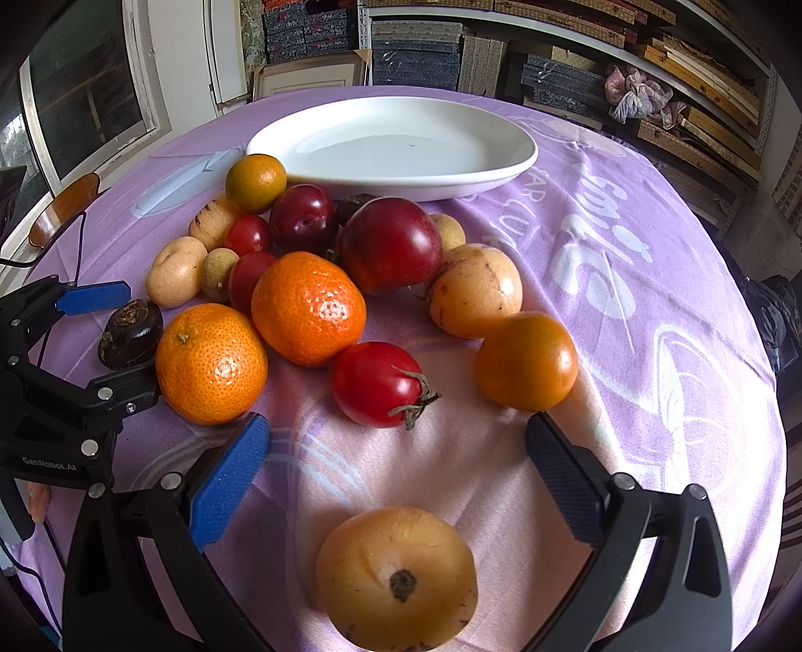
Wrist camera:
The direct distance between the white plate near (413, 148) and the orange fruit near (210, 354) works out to 25.7 centimeters.
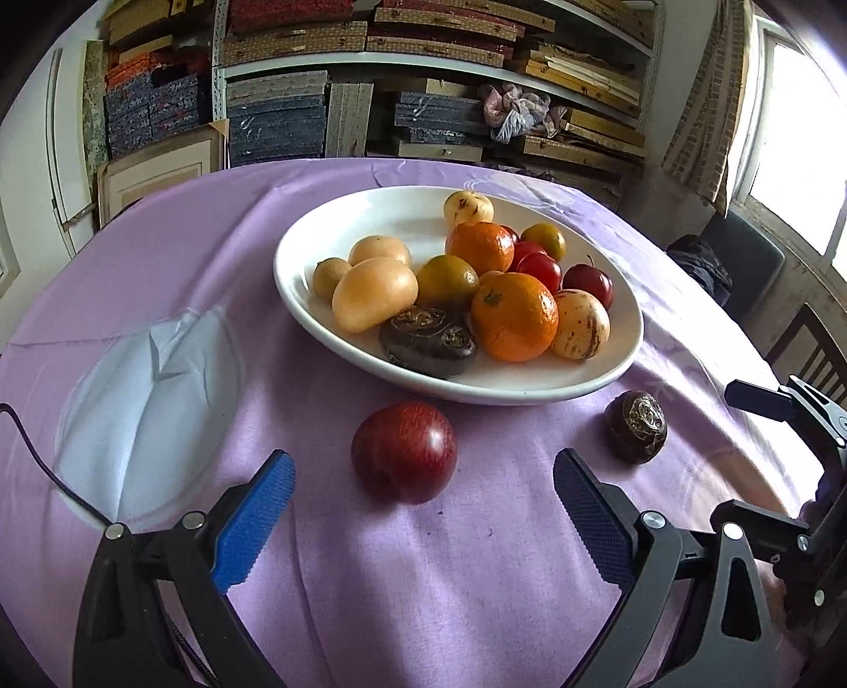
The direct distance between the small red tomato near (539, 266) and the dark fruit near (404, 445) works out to 13.3 centimeters.
